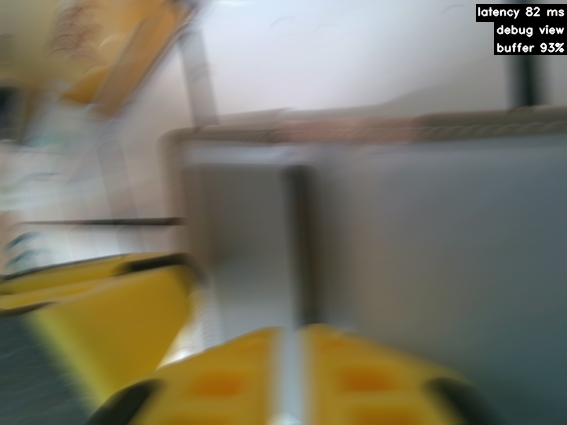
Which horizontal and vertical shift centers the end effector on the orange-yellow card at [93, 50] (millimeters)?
Left 78mm, then up 70mm
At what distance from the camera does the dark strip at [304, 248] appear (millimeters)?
92mm
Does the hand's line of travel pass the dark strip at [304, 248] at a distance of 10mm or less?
Nope
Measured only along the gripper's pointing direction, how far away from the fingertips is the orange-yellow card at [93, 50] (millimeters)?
86mm
